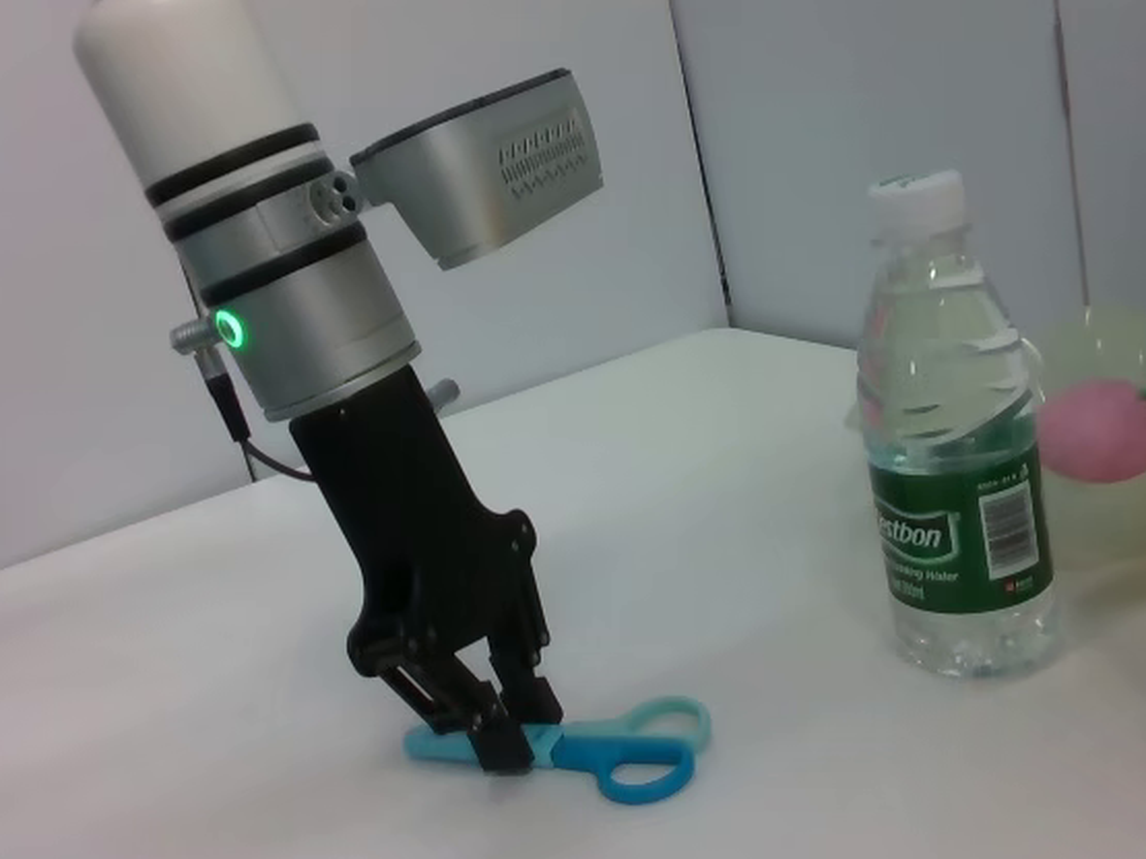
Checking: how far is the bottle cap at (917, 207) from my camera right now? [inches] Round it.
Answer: I'd estimate 16 inches.
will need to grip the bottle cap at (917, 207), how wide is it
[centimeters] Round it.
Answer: Roughly 3 centimeters.
